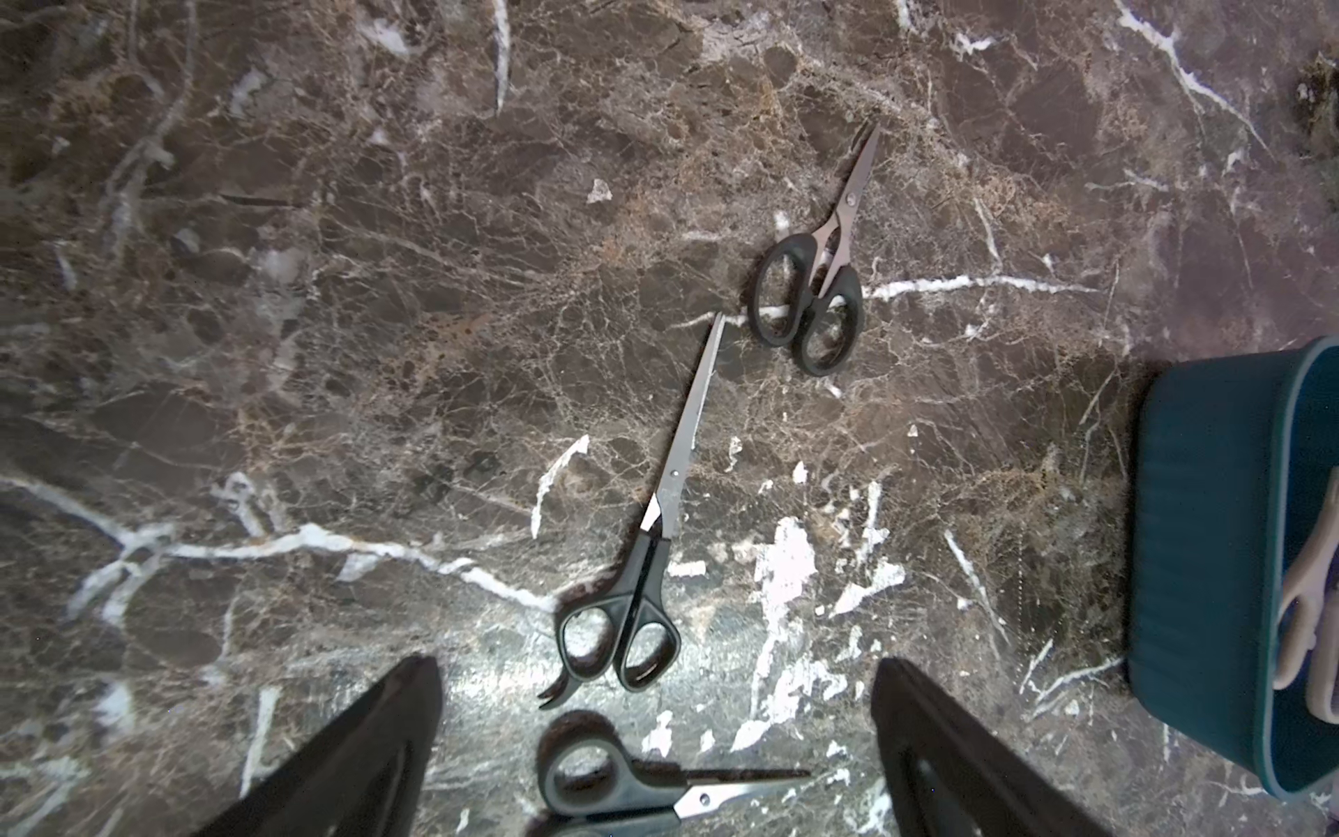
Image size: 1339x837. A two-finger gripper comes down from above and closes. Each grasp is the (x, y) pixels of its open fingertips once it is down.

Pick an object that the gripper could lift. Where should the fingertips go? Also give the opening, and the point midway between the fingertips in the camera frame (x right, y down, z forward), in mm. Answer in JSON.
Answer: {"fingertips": [[739, 252], [871, 334]], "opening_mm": 79, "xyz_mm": [71, -52, 216]}

